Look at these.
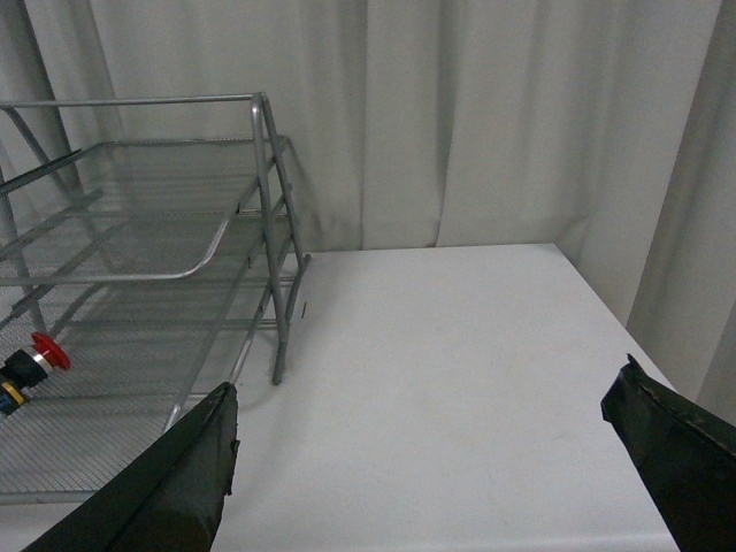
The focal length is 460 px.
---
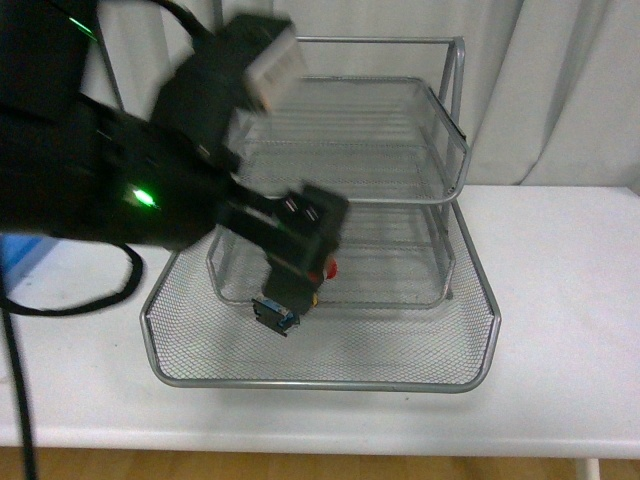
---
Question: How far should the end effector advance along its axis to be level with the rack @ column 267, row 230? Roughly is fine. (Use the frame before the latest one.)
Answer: approx. 0.37 meters

